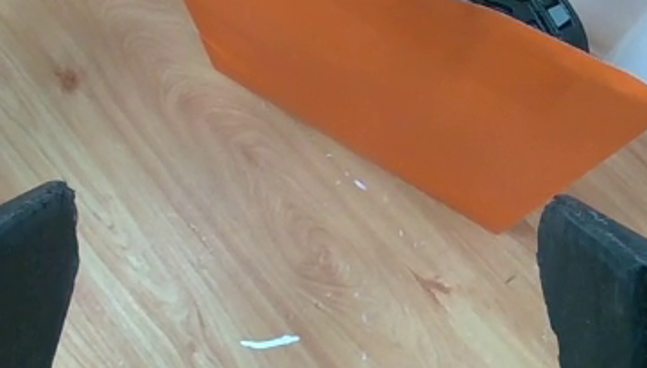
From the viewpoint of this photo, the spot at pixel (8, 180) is 48 centimetres away.
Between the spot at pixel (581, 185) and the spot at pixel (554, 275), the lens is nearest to the spot at pixel (554, 275).
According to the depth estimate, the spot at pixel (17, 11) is 50 centimetres from the camera.
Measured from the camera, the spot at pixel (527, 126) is 28 centimetres away.
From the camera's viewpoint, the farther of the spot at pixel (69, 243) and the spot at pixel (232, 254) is the spot at pixel (232, 254).
